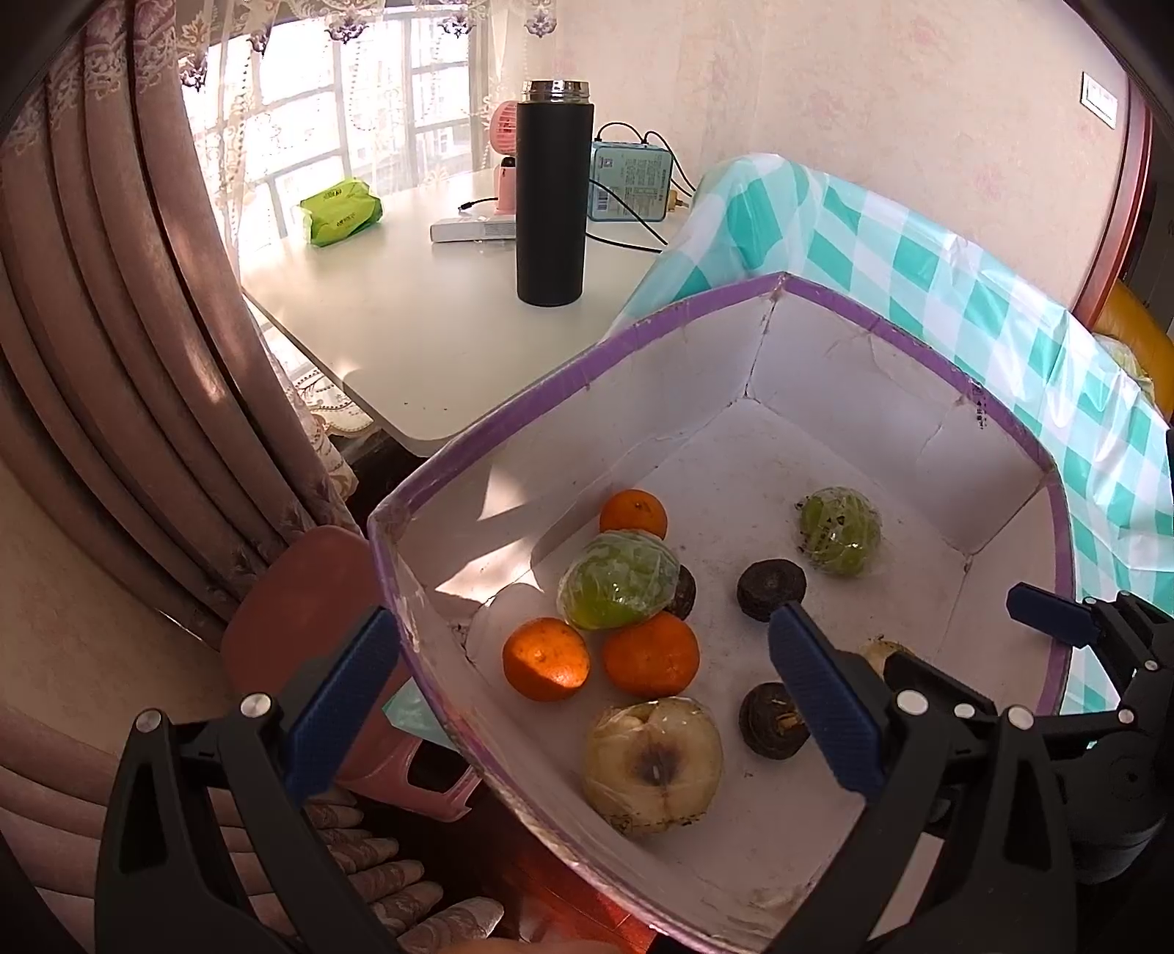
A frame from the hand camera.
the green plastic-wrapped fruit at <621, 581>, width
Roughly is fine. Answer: Looks like 55 mm.
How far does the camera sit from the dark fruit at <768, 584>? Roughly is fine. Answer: The dark fruit at <768, 584> sits about 233 mm away.
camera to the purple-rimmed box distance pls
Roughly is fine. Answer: It's 343 mm away.
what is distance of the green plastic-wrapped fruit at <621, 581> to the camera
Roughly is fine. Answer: It's 199 mm away.
